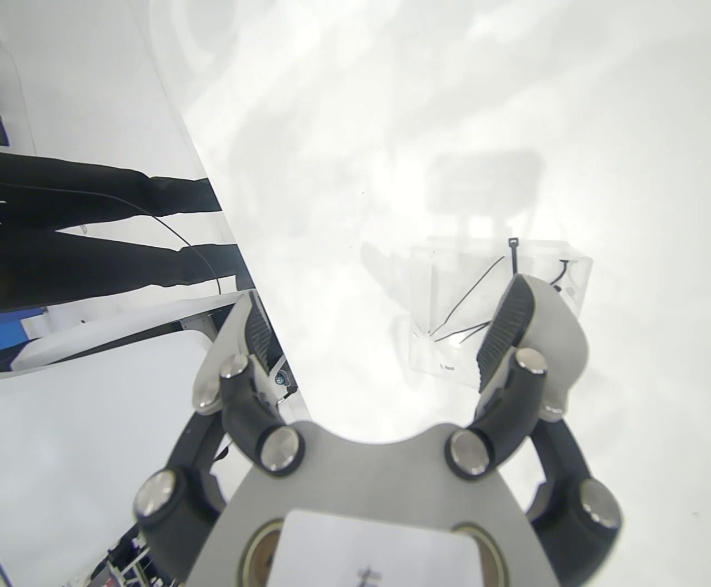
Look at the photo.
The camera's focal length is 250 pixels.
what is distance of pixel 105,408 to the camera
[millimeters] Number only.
253
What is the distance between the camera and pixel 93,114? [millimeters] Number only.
1695
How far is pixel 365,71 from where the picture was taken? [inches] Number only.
7.2
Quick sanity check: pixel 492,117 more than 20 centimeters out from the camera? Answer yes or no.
No
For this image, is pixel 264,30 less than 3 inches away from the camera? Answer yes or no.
No
